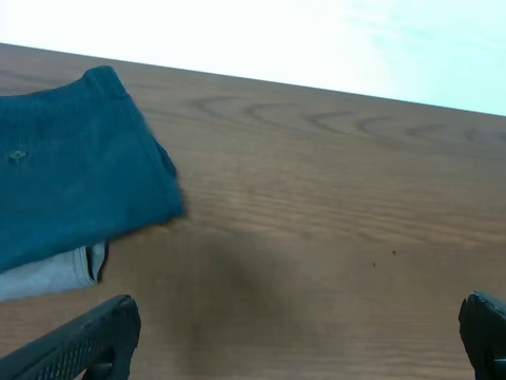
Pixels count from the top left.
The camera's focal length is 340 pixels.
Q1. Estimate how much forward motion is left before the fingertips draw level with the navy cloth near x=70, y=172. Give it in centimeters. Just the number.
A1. 25.6

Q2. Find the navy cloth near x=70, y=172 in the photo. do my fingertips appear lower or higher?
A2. lower

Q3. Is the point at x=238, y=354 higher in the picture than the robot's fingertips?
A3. no

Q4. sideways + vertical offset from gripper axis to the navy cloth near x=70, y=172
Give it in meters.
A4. left: 0.241 and down: 0.067

